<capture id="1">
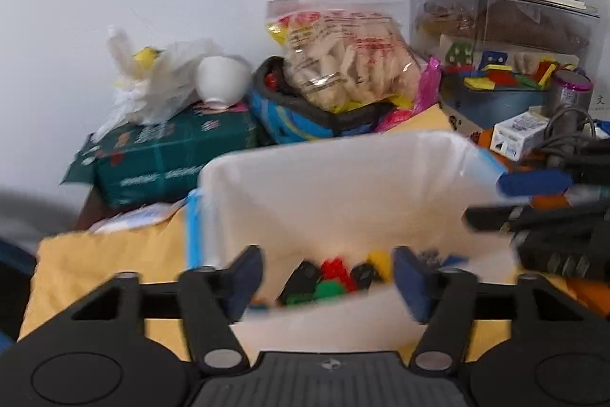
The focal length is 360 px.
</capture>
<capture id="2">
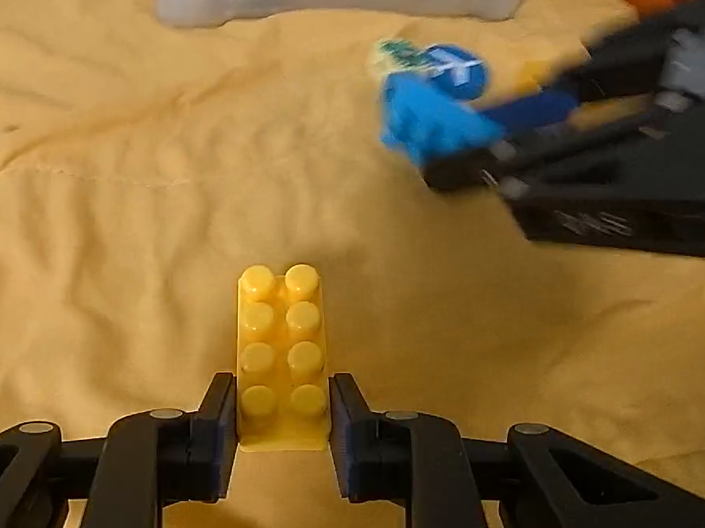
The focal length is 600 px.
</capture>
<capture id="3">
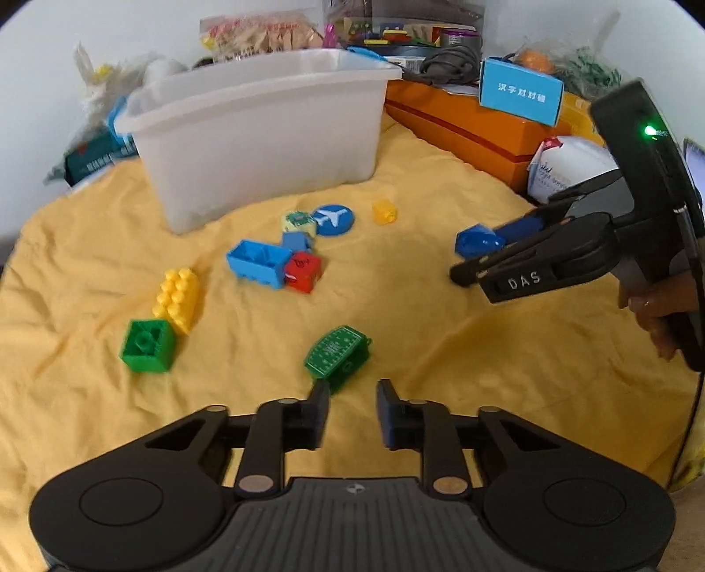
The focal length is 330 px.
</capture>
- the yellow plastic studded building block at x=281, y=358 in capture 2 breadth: 2cm
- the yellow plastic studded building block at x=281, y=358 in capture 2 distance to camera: 15cm
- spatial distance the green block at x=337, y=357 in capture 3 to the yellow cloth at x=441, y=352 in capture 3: 7cm
